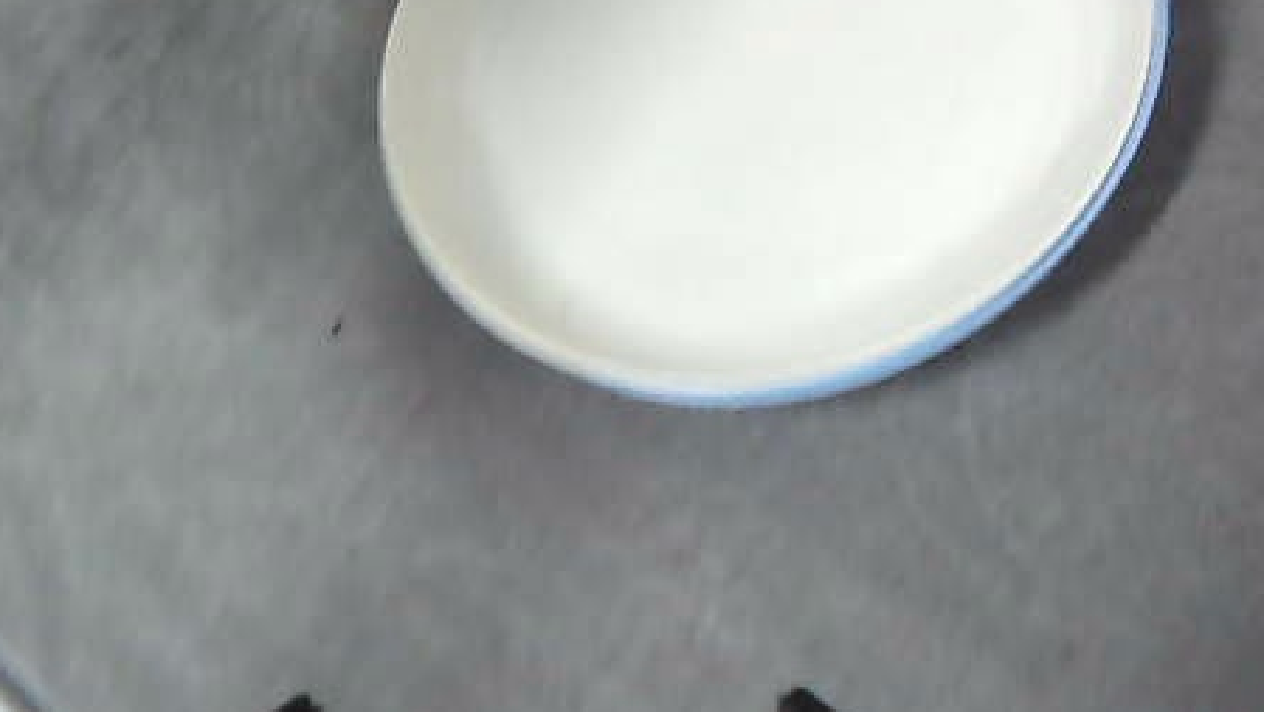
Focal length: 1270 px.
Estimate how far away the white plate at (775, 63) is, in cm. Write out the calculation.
Real size ≈ 21.1 cm
Opposite edges: (384, 83), (1155, 83)
Apparent size = 1155 - 384 = 771 px
Depth = focal length × real size / apparent size = 1270 × 21.1 / 771 = 34.8 cm
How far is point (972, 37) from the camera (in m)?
0.34
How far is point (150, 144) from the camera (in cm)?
45.1
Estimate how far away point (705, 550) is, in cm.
33.5
